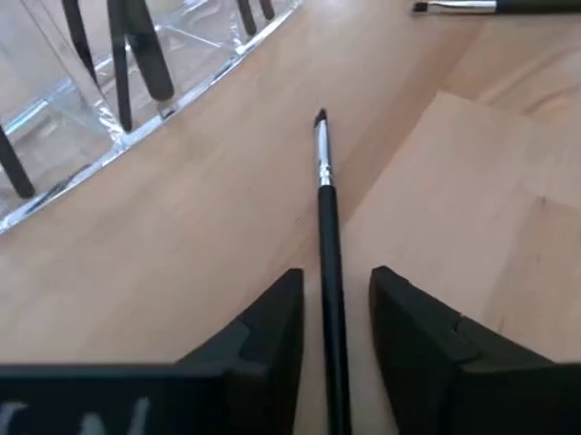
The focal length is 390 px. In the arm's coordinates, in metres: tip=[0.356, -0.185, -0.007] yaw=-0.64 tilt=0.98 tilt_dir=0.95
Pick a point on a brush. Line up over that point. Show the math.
Brush: at (328, 218)
Where the gripper would land: (339, 289)
Offset right in the image ≈ -0.001 m
Offset up in the image ≈ 0.023 m
Image right, in the arm's axes = (cos(yaw), sin(yaw)) = (cos(-0.64), sin(-0.64)) = (0.802, -0.597)
Image up, in the arm's axes = (-sin(yaw), cos(yaw)) = (0.597, 0.802)
Move = offset right · image right + offset up · image up = -0.001 · (0.802, -0.597) + 0.023 · (0.597, 0.802) = (0.013, 0.019) m
Target = tip + move = (0.356, -0.185) + (0.013, 0.019) = (0.369, -0.166) m
Length of the move = √(0.013² + 0.019²) = 0.023 m
Lined up before moving (within 0.02 m)? 0.023 ≥ 0.02, so no
